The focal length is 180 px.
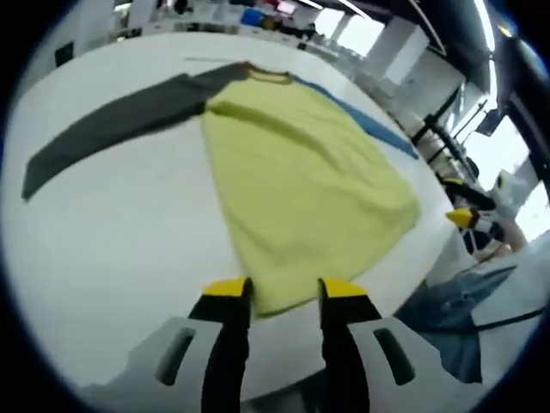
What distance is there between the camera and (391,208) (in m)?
0.219

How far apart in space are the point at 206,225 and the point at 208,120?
13.3cm

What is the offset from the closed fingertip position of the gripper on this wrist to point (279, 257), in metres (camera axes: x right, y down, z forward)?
(0.001, -0.007, 0.013)

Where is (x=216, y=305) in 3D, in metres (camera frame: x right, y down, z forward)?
(-0.031, 0.050, 0.074)

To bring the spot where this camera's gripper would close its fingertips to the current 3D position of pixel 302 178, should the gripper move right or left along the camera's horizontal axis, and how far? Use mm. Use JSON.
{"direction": "right", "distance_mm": 25}

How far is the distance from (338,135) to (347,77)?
7.654 ft

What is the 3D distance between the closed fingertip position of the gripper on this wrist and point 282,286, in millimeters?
13

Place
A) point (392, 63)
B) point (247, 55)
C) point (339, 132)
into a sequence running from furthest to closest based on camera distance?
point (392, 63) → point (247, 55) → point (339, 132)

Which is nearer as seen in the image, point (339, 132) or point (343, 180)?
point (343, 180)

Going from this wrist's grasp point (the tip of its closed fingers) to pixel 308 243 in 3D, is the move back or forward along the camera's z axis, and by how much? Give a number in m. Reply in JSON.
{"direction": "forward", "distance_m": 0.030}

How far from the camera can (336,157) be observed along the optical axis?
23.4cm

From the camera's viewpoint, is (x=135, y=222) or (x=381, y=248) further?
(x=381, y=248)

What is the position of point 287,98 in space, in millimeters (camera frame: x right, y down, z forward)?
(10, -189, 298)

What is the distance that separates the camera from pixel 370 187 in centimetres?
23.4

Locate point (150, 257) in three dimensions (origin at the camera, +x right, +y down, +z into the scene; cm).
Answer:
(-9.4, 4.0, 10.2)

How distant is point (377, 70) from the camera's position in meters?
2.814

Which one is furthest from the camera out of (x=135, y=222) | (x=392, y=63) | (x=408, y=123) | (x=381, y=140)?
(x=408, y=123)

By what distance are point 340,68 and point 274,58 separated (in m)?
1.858

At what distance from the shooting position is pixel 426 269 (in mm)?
202

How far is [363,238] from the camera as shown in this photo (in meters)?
0.181

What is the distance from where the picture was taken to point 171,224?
0.398 ft

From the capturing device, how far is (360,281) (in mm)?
154

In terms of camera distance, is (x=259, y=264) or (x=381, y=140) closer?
(x=259, y=264)

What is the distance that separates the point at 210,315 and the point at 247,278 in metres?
0.037

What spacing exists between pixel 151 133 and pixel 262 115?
0.141 metres

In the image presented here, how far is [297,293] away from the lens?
12.7 centimetres

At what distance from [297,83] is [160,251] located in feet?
1.407
